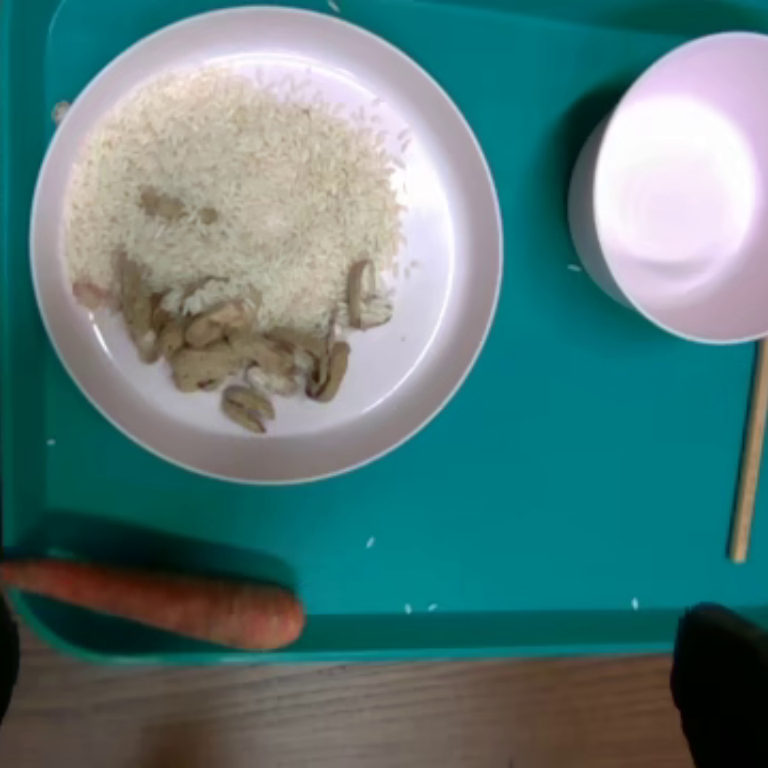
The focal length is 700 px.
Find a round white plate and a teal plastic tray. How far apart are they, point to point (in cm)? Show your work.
Round white plate: pixel (276, 43), depth ≈ 26.8 cm
Teal plastic tray: pixel (538, 521), depth ≈ 33.0 cm
Gap across the image ≈ 23.0 cm
Depth gap = 33.0 - 26.8 = 6.2 cm
Total distance = √(gap across the image² + depth gap²) = √(23.0² + 6.2²) = 23.8 cm
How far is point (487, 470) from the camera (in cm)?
32.2
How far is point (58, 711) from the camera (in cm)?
31.2
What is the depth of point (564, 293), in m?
0.31
